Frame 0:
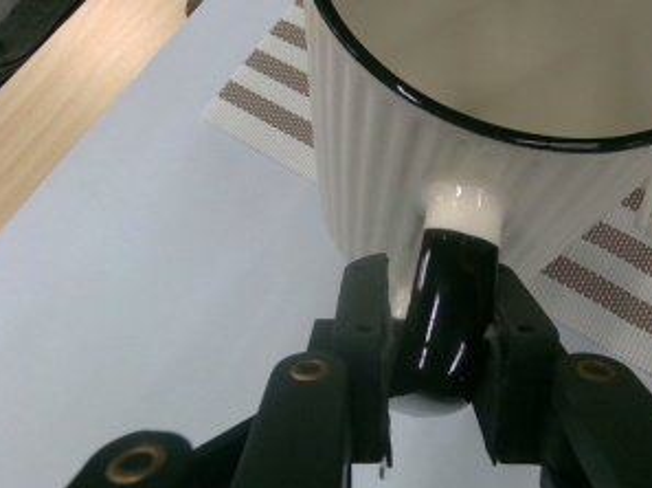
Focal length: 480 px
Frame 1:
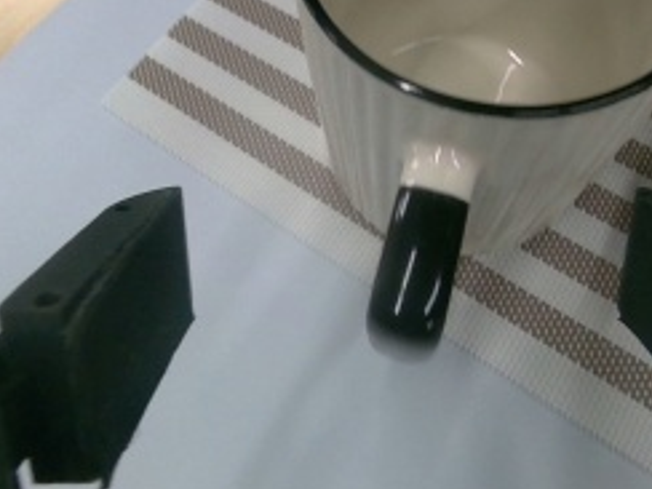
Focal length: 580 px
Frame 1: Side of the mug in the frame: right.
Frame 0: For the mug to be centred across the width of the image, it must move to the left.
